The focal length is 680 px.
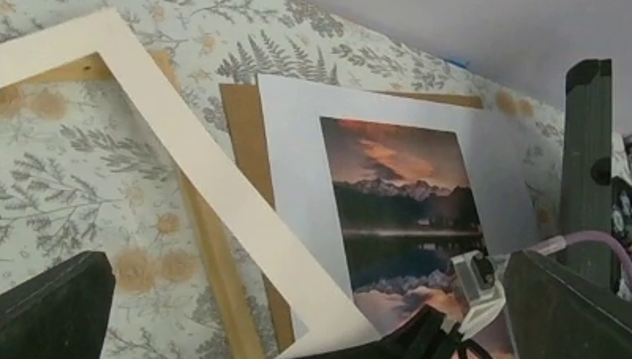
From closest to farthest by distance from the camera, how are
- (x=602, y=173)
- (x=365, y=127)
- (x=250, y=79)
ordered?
(x=602, y=173) → (x=250, y=79) → (x=365, y=127)

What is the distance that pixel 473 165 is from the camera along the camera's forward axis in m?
0.838

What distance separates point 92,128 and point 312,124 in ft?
0.762

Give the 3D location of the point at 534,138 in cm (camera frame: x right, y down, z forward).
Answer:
(30.1, -5.6, 93.0)

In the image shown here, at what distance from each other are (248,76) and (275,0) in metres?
0.119

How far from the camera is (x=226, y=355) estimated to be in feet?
1.893

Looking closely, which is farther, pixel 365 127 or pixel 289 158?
pixel 365 127

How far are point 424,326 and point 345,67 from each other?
15.72 inches

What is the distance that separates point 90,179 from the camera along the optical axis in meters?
0.576

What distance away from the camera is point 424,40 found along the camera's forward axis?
34.27 inches

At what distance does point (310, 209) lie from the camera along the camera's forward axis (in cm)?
68.1

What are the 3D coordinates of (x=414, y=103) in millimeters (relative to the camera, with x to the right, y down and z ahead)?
(120, -92, 823)

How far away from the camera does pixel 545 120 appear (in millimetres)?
961

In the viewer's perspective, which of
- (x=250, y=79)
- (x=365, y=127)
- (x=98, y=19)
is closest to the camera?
(x=98, y=19)

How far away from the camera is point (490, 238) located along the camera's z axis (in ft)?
2.632

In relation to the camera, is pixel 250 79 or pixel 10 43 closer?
pixel 10 43

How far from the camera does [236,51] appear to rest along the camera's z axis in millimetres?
715

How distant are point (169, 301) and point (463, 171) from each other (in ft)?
1.342

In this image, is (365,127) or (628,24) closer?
(365,127)

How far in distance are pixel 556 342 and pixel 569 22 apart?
80.3 centimetres

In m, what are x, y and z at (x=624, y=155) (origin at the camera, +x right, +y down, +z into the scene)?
(0.479, -0.037, 1.044)

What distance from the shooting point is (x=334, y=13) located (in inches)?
32.24

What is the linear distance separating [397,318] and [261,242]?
0.212m
